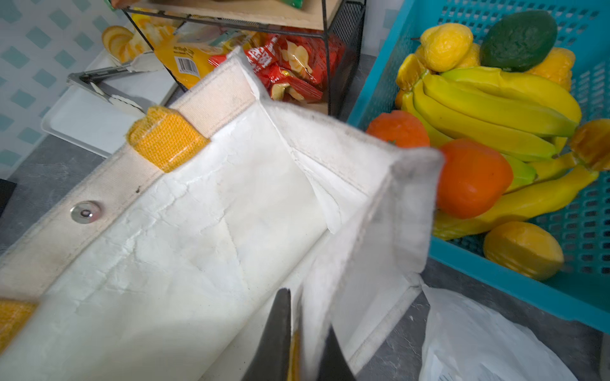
Between the spot at pixel (529, 239) and the spot at pixel (114, 77), the more distant from the lens is the spot at pixel (114, 77).
Between the spot at pixel (172, 110) and the spot at pixel (453, 28), the more distant from the lens is the spot at pixel (453, 28).
Looking through the camera, the spot at pixel (176, 166) is about seventeen centimetres away.
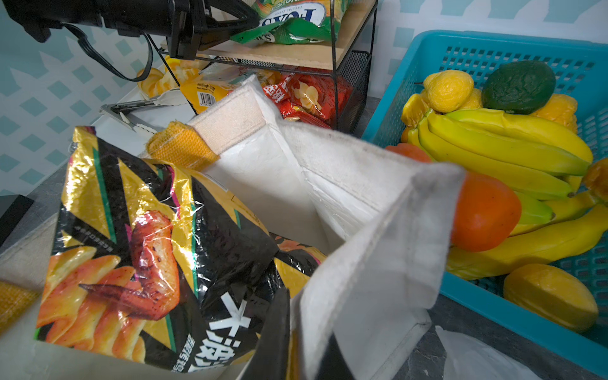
Between the spot at pixel (179, 43) and the spot at pixel (115, 320), the more distant from the lens is the spot at pixel (179, 43).
Looking through the camera, the spot at pixel (183, 292) is about twelve centimetres away.
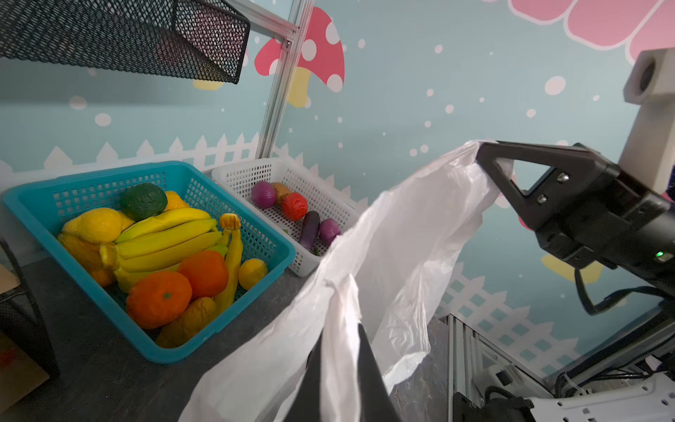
Between the spot at pixel (262, 197) and the spot at pixel (285, 242), the more distant from the lens is the spot at pixel (262, 197).
Looking through the camera, the spot at pixel (339, 80) is about sixty-two centimetres away.
